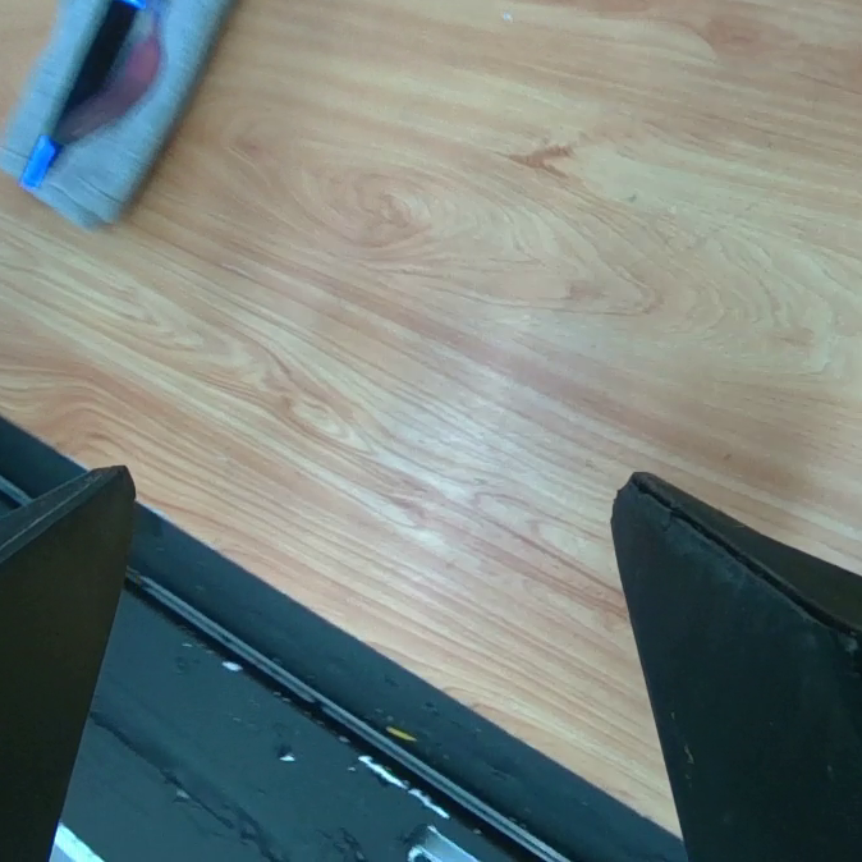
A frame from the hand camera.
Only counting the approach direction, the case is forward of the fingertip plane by 23.0 centimetres.
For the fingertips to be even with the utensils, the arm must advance 27.9 centimetres.
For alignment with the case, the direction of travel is left.
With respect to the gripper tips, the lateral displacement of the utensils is 11.0 centimetres left.
